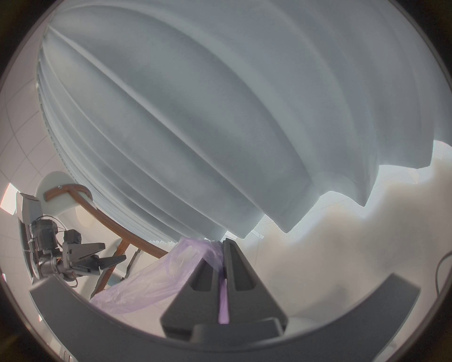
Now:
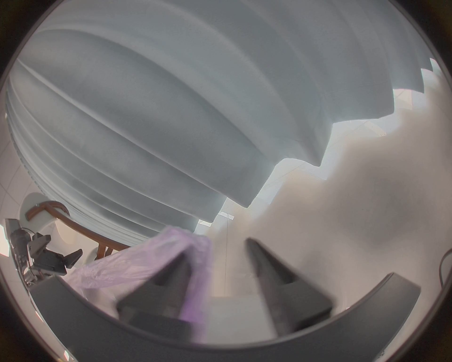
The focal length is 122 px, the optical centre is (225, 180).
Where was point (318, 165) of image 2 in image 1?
[363, 205]
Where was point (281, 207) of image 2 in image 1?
[322, 238]
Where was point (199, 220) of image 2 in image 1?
[227, 233]
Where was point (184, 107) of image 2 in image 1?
[257, 127]
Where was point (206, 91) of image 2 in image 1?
[280, 114]
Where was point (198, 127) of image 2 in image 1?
[267, 150]
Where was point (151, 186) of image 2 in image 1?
[194, 194]
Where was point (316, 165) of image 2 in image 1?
[361, 204]
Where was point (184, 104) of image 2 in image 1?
[258, 124]
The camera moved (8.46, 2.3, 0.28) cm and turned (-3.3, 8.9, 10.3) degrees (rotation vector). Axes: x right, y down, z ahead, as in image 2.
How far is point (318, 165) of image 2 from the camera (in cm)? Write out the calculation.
Same point in image 1: (363, 205)
Lens distortion: too large to triangulate
Depth ≈ 23.4 cm
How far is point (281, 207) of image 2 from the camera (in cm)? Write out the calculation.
Same point in image 1: (322, 238)
Lens distortion: too large to triangulate
Depth ≈ 28.0 cm
